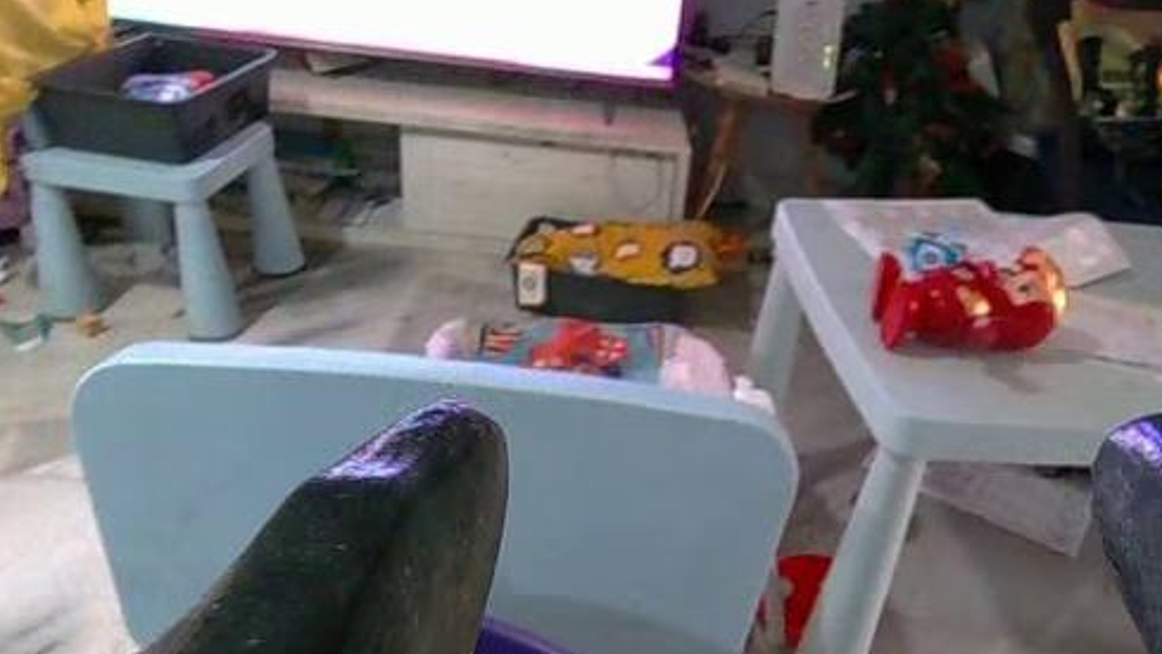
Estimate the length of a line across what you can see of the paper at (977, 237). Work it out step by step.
Physical span ≈ 35.9 cm
Edge pixels: (840, 220), (1127, 256)
Span in the image = √((1127 − 840)² + (256 − 220)²) = 289 px
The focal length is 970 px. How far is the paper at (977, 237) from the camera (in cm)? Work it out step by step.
Depth = focal length × physical span / span in the image = 970 × 35.9 / 289 = 120.5 cm
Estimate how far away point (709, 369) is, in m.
1.25
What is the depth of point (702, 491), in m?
0.53
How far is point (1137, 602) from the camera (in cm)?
9.7
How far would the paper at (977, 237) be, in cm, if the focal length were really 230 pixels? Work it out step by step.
Depth = focal length × physical span / span in the image = 230 × 35.9 / 289 = 28.6 cm
